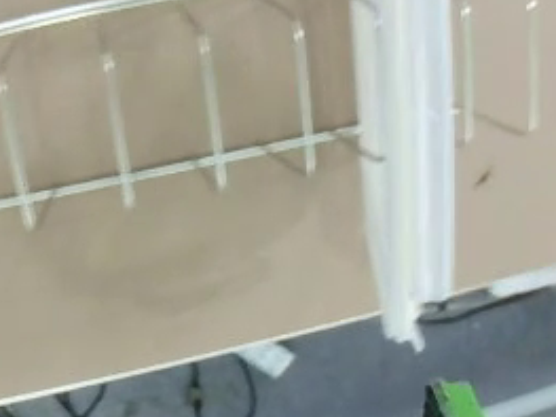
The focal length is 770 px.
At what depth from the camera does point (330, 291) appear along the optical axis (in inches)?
18.20

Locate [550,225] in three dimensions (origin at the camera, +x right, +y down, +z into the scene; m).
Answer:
(0.177, 0.010, 0.477)

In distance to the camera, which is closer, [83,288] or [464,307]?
[83,288]

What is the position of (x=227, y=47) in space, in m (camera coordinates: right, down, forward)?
(-0.026, -0.085, 0.400)

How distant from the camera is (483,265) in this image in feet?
1.559

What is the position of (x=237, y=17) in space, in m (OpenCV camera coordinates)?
(-0.020, -0.100, 0.396)

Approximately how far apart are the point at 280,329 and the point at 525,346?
1.438m

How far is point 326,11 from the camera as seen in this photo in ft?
1.325

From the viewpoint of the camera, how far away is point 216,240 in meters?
0.433

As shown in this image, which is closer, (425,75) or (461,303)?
(425,75)

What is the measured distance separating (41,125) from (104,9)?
70mm

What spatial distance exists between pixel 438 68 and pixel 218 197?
0.177 metres

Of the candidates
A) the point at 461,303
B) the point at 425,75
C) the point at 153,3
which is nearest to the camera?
the point at 425,75

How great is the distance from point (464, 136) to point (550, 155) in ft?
0.214

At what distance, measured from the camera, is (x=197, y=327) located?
0.451 m

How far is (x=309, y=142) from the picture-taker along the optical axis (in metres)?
0.421

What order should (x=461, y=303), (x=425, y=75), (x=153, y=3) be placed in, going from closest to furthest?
(x=425, y=75), (x=153, y=3), (x=461, y=303)

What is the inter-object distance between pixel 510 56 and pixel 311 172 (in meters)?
0.137

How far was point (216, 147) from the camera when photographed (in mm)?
410

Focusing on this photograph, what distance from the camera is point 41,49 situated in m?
0.380

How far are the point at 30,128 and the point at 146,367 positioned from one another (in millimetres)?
161

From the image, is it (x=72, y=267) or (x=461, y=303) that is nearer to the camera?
(x=72, y=267)

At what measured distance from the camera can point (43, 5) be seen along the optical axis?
1.226 feet
